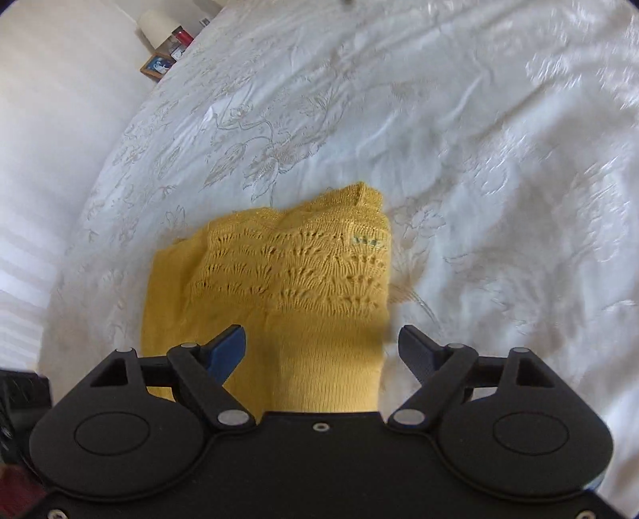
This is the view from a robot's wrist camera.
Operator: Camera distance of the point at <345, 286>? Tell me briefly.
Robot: Measured from the camera, the point at <345, 286> is 12.7 cm away.
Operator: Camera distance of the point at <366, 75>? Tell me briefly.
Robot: Measured from the camera, the point at <366, 75> is 23.6 cm away.
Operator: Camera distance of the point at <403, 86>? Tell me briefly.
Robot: Measured from the camera, the point at <403, 86> is 20.5 cm away.
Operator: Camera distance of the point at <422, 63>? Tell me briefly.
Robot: Measured from the camera, the point at <422, 63> is 20.6 cm away.
